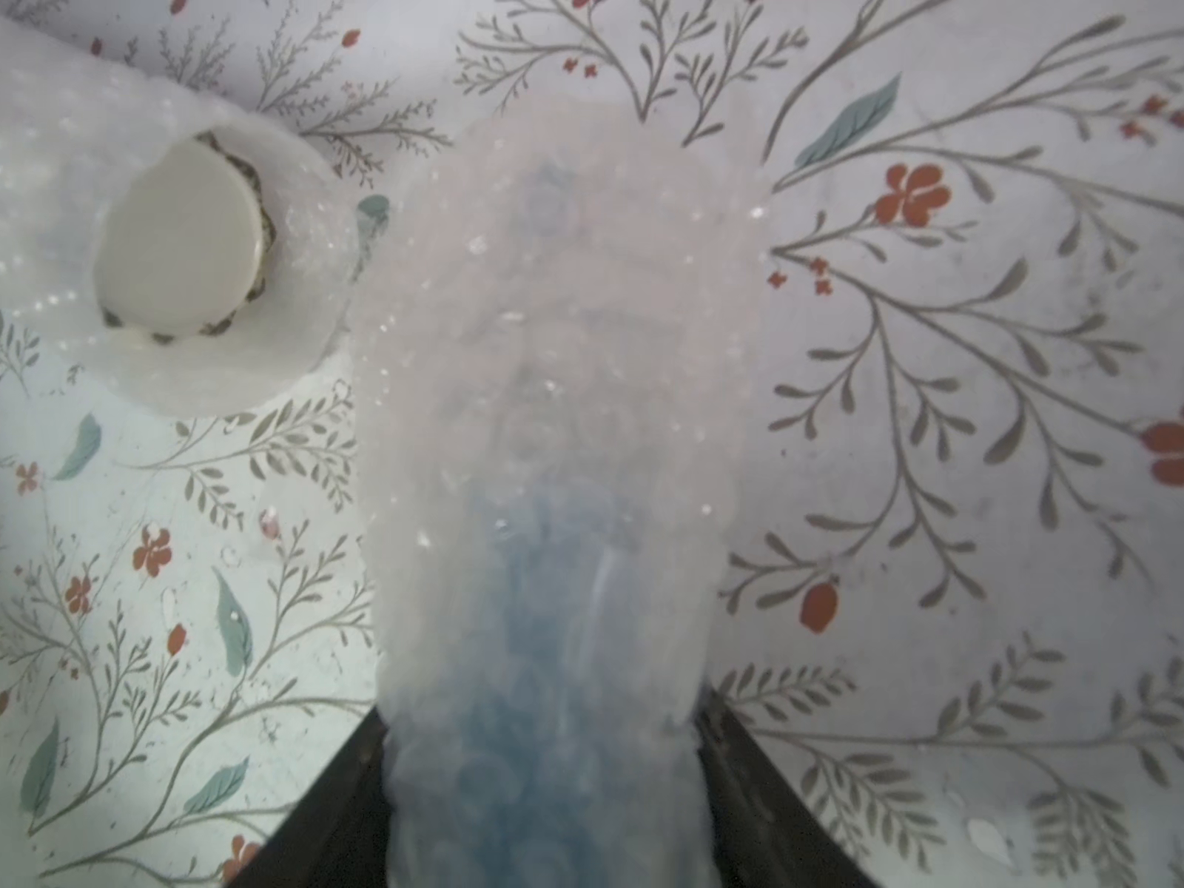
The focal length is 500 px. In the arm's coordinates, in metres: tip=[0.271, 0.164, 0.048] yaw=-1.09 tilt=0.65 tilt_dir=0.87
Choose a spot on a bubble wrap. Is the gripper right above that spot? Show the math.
Bubble wrap: pixel (6, 134)
Spot straight below the gripper: (591, 663)
Gap right in the picture ~ -0.114 m
Gap up in the picture ~ 0.112 m
Picture right, in the arm's axes = (cos(yaw), sin(yaw)) = (cos(-1.09), sin(-1.09)) = (0.462, -0.887)
Picture up, in the arm's axes = (-sin(yaw), cos(yaw)) = (0.887, 0.462)
Move = gap right * picture right + gap up * picture up = -0.114 * (0.462, -0.887) + 0.112 * (0.887, 0.462) = (0.047, 0.153) m
Goal = tip + move = (0.271, 0.164) + (0.047, 0.153) = (0.318, 0.317) m
Length of the move = sqrt(0.047**2 + 0.153**2) = 0.160 m
Lined up (within 0.02 m)? 0.160 >= 0.02, so no
